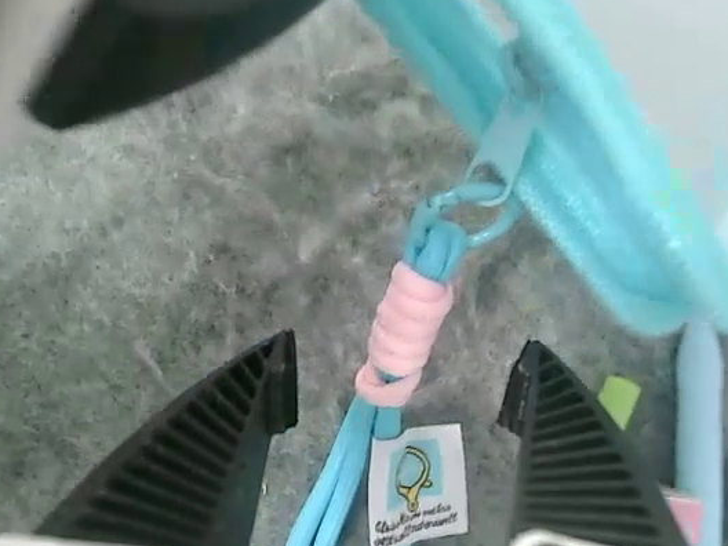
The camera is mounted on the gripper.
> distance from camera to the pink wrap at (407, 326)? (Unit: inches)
The camera is separated from the pink wrap at (407, 326) by 6.2 in.
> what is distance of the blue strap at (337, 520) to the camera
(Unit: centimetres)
The blue strap at (337, 520) lies at roughly 16.7 cm from the camera.
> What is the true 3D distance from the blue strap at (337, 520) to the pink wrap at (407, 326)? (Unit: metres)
The real-world distance between the blue strap at (337, 520) and the pink wrap at (407, 326) is approximately 0.056 m.
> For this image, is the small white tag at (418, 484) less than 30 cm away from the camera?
yes
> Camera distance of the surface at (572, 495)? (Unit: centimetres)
Measured from the camera, the surface at (572, 495) is 9.0 cm away.
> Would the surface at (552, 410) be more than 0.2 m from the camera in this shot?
no
